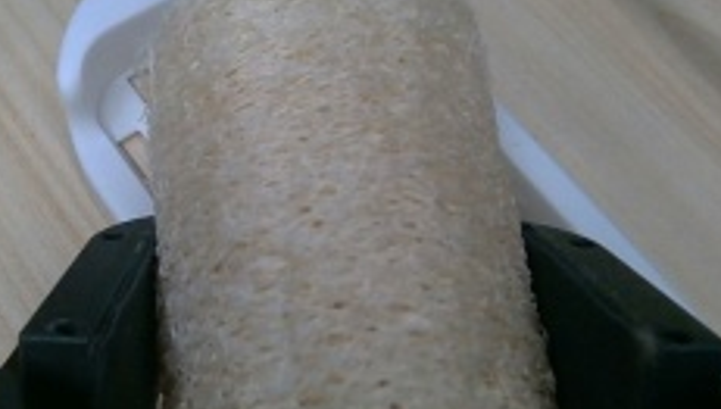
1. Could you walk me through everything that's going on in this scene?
A rough, fibrous tan object shaped like a thick cylinder, much like a loofah, sits between two black gripper jaws. Behind it is a white item with a raised rim and some openings in it. Underneath is a pale surface with a wood grain.
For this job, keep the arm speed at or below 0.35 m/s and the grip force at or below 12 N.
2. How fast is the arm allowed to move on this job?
The arm may move at up to 0.35 m/s.
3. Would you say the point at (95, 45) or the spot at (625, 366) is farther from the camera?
point at (95, 45)
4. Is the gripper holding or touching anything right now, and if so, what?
It appears to be holding a tan, fibrous cylinder that looks like a loofah.
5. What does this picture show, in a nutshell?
It shows a close view of a tan, fibrous, loofah-like cylinder between black gripper jaws, with a white rimmed item and a light wood-grain surface behind it.
